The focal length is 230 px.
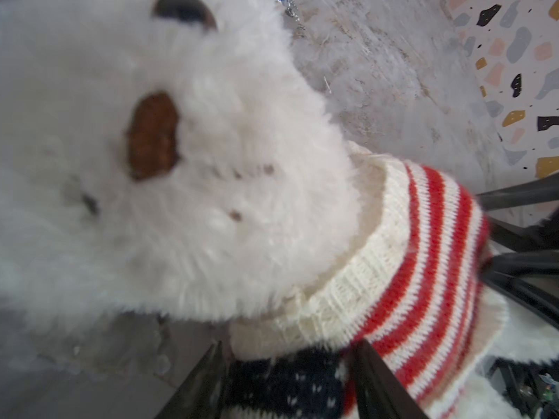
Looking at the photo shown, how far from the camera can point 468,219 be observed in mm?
115

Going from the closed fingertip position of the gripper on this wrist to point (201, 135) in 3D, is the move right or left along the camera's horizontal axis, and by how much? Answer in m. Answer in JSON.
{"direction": "left", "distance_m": 0.024}

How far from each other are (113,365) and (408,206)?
147 mm

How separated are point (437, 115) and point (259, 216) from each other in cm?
40.5

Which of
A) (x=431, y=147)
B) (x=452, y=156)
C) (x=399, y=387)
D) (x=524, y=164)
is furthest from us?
(x=524, y=164)

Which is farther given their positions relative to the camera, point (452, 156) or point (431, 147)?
point (452, 156)

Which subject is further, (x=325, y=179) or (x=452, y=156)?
(x=452, y=156)

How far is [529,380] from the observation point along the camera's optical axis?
270 millimetres

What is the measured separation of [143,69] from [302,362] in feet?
0.300

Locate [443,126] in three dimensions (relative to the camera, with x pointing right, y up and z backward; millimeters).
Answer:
(253, 118, -357)

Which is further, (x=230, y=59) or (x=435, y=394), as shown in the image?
(x=435, y=394)

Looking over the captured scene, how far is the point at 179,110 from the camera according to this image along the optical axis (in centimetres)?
6.4

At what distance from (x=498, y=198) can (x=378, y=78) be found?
22.5cm

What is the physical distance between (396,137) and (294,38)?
0.153 metres

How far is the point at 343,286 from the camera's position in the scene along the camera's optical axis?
7.9cm

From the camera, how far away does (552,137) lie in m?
0.483

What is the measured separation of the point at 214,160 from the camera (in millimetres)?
65

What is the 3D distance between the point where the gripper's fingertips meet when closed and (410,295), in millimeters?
56

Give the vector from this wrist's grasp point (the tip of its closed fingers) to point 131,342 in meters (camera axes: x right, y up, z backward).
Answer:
(-0.072, -0.004, -0.019)

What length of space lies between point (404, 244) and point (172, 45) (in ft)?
0.334

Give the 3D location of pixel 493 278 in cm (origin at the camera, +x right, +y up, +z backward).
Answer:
(10.1, -3.0, -10.6)

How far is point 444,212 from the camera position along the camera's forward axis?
109mm

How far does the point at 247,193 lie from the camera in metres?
0.066

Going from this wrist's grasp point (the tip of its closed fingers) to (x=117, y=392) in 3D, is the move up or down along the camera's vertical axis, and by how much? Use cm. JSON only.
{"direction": "down", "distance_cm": 2.1}

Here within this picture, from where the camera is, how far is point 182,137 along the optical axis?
0.209 feet

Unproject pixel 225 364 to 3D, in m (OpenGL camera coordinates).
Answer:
(-0.021, -0.056, -0.090)

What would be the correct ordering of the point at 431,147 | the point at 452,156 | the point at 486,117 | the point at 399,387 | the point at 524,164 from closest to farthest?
the point at 399,387, the point at 431,147, the point at 452,156, the point at 486,117, the point at 524,164
